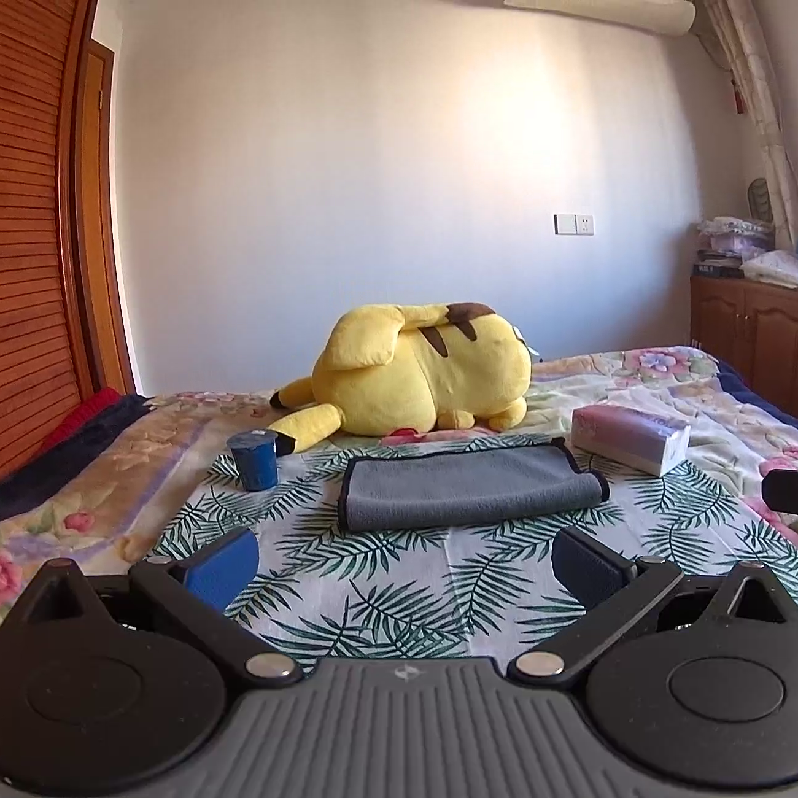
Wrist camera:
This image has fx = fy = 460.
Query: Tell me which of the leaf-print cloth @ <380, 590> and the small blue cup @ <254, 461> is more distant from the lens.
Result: the small blue cup
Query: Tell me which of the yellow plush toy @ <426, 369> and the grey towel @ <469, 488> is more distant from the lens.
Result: the yellow plush toy
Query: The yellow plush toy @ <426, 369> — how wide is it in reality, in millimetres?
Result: around 220 mm
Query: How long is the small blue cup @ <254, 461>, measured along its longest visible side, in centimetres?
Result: around 8.0 cm
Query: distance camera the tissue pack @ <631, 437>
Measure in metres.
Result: around 0.552 m
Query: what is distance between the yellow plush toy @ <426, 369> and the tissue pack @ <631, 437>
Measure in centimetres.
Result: around 36.6 cm
